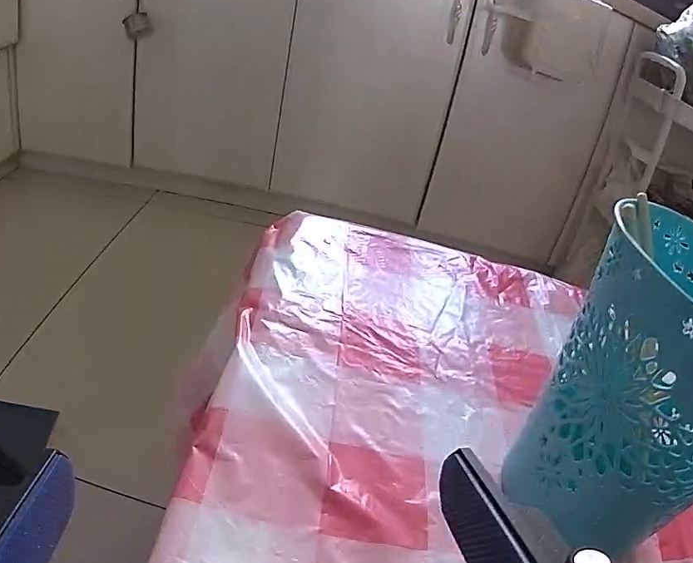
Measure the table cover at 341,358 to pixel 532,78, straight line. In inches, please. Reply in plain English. As the crow flies, the table cover at 341,358 to pixel 532,78 is 37.9 inches.
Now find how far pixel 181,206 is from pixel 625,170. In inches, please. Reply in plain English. Straight-line distance, pixel 625,170 to pixel 181,206: 42.0 inches.
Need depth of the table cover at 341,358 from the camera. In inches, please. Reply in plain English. Along the camera's viewing axis, the table cover at 341,358 is 12.3 inches out.
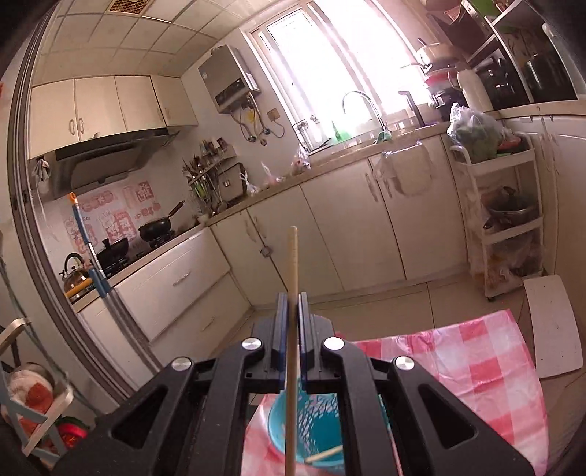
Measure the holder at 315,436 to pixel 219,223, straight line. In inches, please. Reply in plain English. As the crow flies, the holder at 315,436 to pixel 219,223 is 53.5 inches.
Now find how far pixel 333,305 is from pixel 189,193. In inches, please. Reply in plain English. Straight-line distance, pixel 189,193 to pixel 333,305: 62.7 inches.
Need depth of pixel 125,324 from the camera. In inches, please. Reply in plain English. Along the camera's viewing axis, pixel 125,324 is 18.4 inches out.
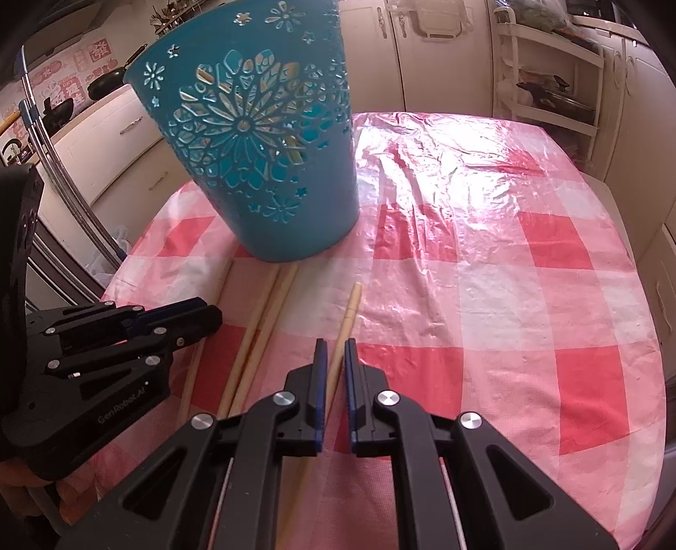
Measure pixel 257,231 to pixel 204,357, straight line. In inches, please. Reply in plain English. As the crow flies, pixel 257,231 to pixel 204,357 is 3.4 inches.
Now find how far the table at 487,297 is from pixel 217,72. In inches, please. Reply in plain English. Straight-line distance, pixel 217,72 to the table at 487,297: 6.8 inches.
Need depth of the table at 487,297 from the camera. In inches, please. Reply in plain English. Along the camera's viewing axis, the table at 487,297 is 5.1 inches out.
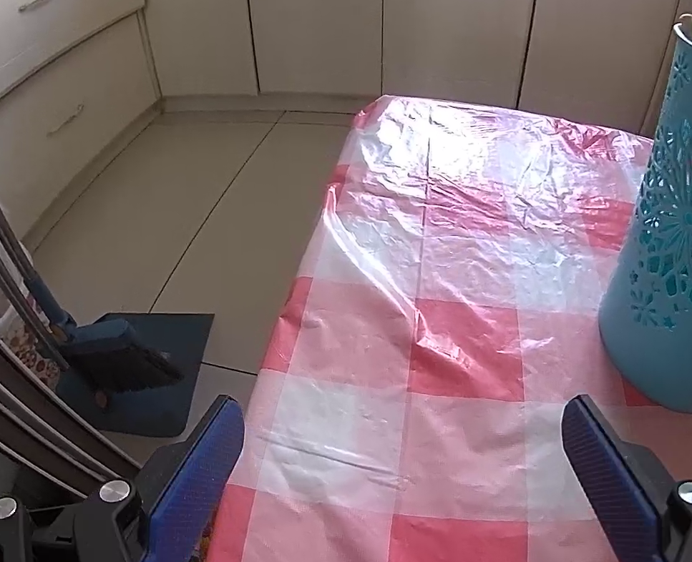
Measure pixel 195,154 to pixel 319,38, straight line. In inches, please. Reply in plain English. As the crow flies, pixel 195,154 to pixel 319,38 is 18.2 inches.
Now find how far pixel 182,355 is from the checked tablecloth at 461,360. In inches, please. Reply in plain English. Straight-line distance, the checked tablecloth at 461,360 to pixel 182,355: 24.4 inches.
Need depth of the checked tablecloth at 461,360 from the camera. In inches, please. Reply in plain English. Along the camera's viewing axis, the checked tablecloth at 461,360 is 7.9 inches out.
